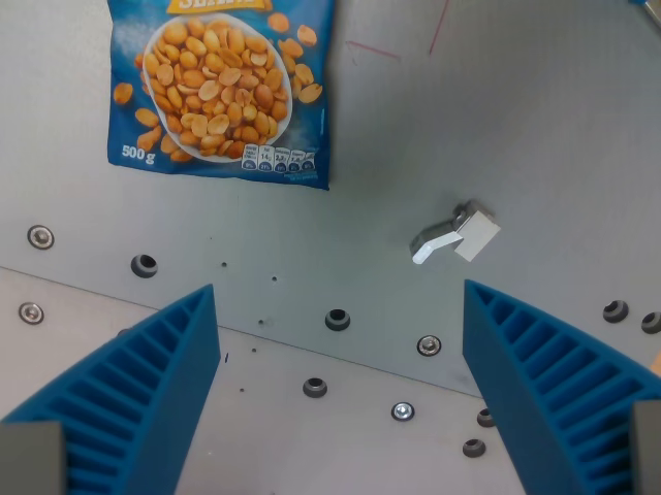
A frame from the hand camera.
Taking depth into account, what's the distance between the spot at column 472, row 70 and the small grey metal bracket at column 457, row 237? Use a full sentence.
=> A straight line from the spot at column 472, row 70 to the small grey metal bracket at column 457, row 237 would be 10.2 centimeters long.
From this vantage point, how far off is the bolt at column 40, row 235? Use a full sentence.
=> The z-distance from the camera to the bolt at column 40, row 235 is 42.0 centimeters.
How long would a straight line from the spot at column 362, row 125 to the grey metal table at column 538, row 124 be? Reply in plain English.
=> Straight-line distance, the spot at column 362, row 125 to the grey metal table at column 538, row 124: 11.0 centimeters.
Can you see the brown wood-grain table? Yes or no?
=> No.
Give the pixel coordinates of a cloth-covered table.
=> I can't spot any cloth-covered table.
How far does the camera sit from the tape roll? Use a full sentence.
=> No tape roll in view, so I can't say.
